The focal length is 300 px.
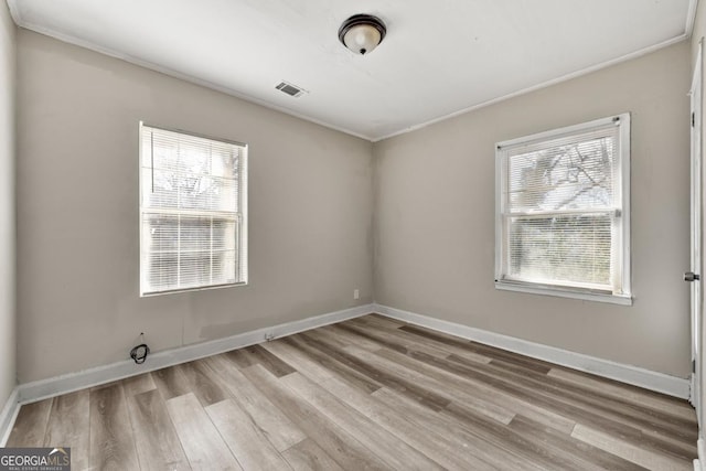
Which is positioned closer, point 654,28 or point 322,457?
point 322,457

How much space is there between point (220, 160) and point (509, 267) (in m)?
3.11

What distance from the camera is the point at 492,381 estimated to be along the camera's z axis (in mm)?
2404

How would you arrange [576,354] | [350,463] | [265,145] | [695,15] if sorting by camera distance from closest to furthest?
[350,463] → [695,15] → [576,354] → [265,145]

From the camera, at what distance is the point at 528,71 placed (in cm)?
260

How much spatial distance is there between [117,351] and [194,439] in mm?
1212

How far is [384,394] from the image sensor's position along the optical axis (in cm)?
222

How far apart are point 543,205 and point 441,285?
138 centimetres

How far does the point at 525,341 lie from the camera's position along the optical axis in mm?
2916

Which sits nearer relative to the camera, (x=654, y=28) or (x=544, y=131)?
(x=654, y=28)

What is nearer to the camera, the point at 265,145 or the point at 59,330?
the point at 59,330

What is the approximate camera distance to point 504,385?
2.34 meters

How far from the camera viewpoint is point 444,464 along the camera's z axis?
1.53 m

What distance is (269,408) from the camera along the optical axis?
2.03 metres

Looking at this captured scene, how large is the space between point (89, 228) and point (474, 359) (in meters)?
3.41

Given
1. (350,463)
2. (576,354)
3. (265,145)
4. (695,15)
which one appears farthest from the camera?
(265,145)

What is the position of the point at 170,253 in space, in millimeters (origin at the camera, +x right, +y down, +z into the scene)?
(-1622, 157, 2670)

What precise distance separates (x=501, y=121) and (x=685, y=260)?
186cm

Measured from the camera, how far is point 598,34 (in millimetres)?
2141

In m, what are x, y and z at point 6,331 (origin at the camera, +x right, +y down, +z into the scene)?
(-2.10, 0.58, 1.82)

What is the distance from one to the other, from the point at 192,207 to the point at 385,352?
7.59 feet

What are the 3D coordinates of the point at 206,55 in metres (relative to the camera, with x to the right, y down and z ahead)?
(-1.17, -1.44, 2.41)

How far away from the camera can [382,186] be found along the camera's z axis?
4344 mm
